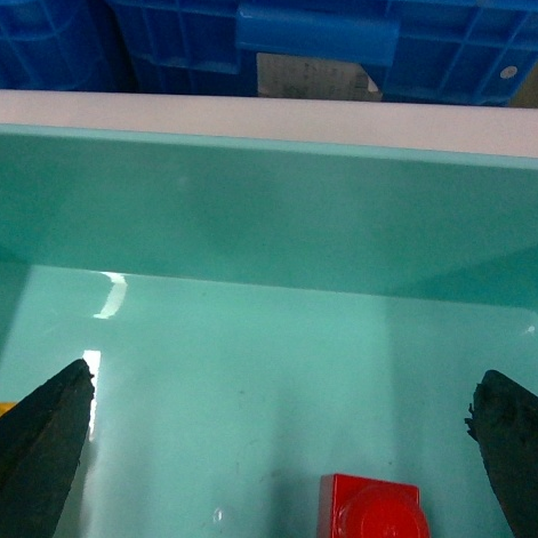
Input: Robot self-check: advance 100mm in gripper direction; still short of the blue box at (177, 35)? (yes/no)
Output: Yes.
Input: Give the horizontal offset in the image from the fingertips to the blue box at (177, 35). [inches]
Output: Close to 2.3in to the left.
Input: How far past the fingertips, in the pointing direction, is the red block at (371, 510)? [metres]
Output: About 0.010m.
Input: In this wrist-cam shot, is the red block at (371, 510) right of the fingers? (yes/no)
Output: Yes.
